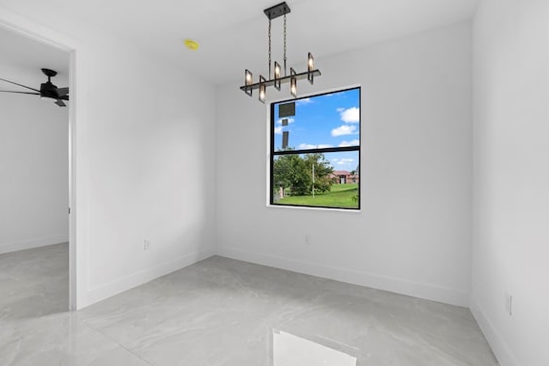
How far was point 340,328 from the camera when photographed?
214cm

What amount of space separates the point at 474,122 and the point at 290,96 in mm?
2052

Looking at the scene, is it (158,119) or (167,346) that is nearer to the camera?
(167,346)

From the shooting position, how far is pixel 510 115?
1.59 m

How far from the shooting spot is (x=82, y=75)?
99.2 inches

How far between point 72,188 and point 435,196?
3397mm

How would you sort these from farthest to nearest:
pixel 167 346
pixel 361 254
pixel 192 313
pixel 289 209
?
pixel 289 209, pixel 361 254, pixel 192 313, pixel 167 346

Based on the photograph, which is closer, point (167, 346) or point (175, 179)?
point (167, 346)

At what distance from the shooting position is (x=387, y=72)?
110 inches

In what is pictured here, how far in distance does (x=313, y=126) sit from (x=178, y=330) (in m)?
2.69

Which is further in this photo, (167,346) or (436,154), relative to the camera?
(436,154)

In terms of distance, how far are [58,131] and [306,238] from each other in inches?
194

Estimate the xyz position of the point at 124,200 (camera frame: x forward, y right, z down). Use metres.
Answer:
(2.91, -1.61, 0.18)

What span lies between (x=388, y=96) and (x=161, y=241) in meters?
3.11

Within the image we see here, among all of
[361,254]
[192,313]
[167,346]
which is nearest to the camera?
[167,346]

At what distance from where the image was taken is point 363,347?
1887mm

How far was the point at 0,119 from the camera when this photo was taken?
4.33 m

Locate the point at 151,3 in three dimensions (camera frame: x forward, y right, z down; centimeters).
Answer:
(227, -104, -152)

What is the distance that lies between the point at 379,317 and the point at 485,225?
1.13 meters

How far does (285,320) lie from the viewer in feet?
7.45

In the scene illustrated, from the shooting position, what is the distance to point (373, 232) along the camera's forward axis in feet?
9.50

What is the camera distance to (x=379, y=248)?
9.39 ft

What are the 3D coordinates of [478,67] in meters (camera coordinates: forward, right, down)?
(2.18, 1.70, -0.96)
